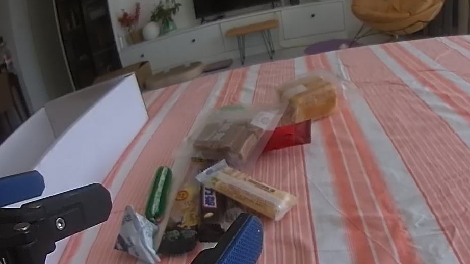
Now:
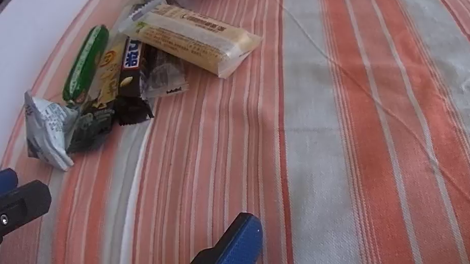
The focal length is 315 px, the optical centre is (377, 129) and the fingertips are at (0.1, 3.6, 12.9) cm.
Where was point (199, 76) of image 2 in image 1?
[260, 218]
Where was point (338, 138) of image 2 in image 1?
[346, 255]
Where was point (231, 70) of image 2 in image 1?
[281, 217]
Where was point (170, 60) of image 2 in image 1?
[238, 206]
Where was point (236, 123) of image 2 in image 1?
[287, 247]
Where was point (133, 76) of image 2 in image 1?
[213, 213]
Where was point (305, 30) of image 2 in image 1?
[323, 193]
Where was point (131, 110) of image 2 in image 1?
[209, 233]
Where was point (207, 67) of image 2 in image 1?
[266, 213]
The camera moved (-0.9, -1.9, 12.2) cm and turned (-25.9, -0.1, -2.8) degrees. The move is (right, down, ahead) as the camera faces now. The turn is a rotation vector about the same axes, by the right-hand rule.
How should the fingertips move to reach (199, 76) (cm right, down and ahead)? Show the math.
In image 1: (260, 218)
Lens distortion: too large to triangulate
Depth by eye ≈ 16.6 cm
Right of the camera ≈ -10.7 cm
Down from the camera ≈ -3.2 cm
Offset = (right, down, depth) - fingertips = (-10.7, -3.2, 16.6) - (0.1, 3.6, 12.9) = (-10.8, -6.8, 3.7) cm
Between the fingers? no
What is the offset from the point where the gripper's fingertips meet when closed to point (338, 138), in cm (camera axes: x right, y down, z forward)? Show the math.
In image 1: (346, 255)
Lens distortion: too large to triangulate
Depth by eye ≈ 13.7 cm
Right of the camera = (x - centre x) × depth / focal length = (338 - 377) × 13.7 / 315 = -1.7 cm
Down from the camera = (y - centre y) × depth / focal length = (138 - 129) × 13.7 / 315 = 0.4 cm
Offset = (right, down, depth) - fingertips = (-1.7, 0.4, 13.7) - (0.1, 3.6, 12.9) = (-1.8, -3.2, 0.8) cm
Between the fingers? no
